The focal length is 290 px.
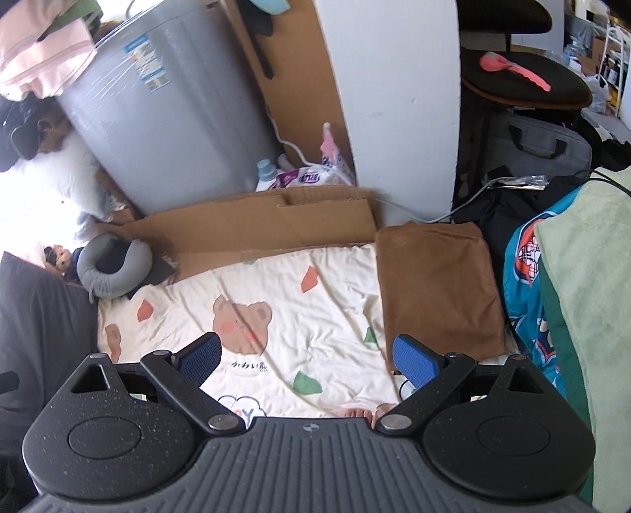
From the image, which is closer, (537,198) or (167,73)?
(167,73)

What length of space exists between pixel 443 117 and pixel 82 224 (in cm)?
114.4

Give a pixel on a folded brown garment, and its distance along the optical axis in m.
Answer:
[438,284], 0.596 m

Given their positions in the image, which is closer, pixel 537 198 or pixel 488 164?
pixel 537 198

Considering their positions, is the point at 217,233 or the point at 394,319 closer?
the point at 394,319

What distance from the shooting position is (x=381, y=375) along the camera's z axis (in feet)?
2.035

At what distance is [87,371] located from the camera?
7.0 cm

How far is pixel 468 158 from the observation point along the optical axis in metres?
0.801

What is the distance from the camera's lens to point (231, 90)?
706 millimetres

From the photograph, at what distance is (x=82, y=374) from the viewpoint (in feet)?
0.224

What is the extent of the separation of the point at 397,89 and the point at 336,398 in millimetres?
664

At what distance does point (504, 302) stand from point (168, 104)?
0.927 metres

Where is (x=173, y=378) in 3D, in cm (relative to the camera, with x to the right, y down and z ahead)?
(-4.0, 3.1, 7.3)

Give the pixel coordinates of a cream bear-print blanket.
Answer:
[276, 307]

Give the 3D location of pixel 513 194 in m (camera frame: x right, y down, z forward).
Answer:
(0.546, -0.204, 0.652)

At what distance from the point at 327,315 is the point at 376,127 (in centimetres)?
46.3

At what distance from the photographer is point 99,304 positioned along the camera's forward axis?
2.819 feet

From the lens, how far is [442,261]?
62.1 centimetres

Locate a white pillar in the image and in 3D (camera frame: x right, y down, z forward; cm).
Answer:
(398, 99), at (16.2, -32.9, 48.5)

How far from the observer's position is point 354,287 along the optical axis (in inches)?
30.16
